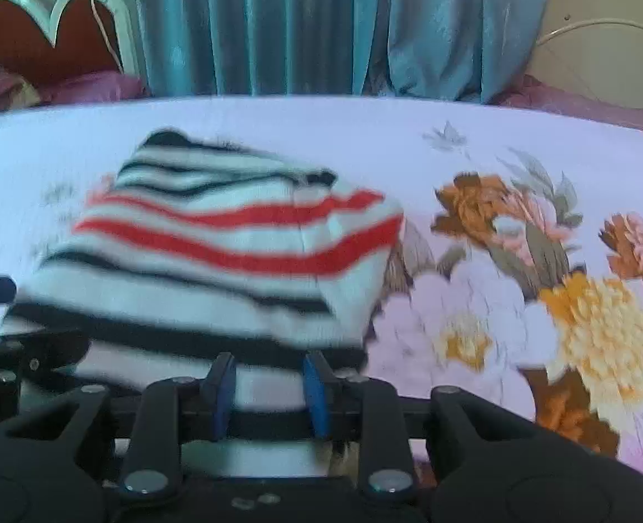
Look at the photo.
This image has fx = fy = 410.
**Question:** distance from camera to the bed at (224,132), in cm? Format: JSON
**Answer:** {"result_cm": 43.4}

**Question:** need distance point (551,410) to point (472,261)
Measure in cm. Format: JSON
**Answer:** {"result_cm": 12.5}

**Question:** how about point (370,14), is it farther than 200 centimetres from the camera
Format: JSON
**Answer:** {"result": false}

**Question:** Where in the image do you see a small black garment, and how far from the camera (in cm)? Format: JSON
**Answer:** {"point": null, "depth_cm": null}

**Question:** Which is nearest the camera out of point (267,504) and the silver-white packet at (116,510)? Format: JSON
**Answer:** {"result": null}

